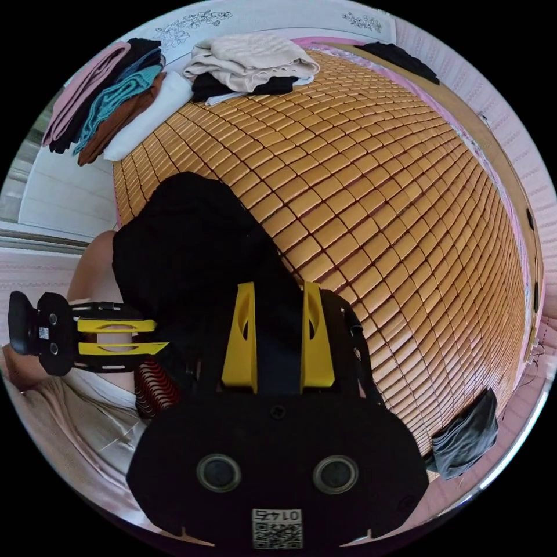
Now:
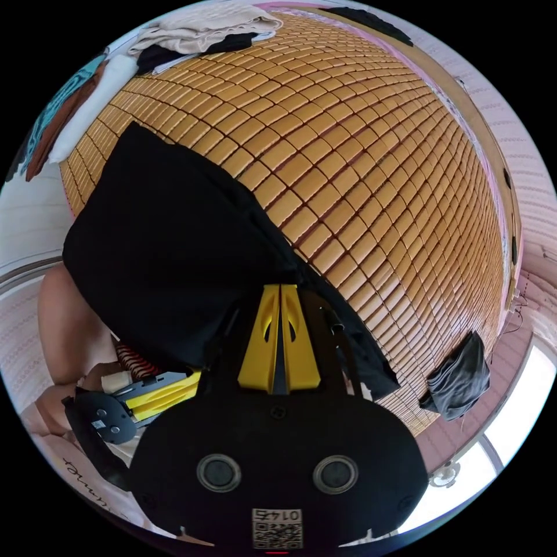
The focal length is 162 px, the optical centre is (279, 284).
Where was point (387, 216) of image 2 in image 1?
[404, 268]
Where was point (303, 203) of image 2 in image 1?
[321, 249]
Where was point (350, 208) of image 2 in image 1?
[367, 258]
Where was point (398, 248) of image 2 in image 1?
[414, 300]
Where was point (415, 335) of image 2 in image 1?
[424, 391]
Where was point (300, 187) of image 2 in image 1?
[321, 235]
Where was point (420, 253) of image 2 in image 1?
[437, 307]
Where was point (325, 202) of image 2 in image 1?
[342, 250]
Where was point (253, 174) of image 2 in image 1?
[280, 218]
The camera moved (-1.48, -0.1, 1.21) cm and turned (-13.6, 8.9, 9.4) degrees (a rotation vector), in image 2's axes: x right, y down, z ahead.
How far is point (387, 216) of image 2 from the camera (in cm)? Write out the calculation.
Match in image 1: (404, 268)
Lens distortion: too large to triangulate
Depth by eye ~ 18.1 cm
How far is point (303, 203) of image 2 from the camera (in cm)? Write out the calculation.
Match in image 1: (321, 249)
Lens distortion: too large to triangulate
Depth by eye ~ 16.6 cm
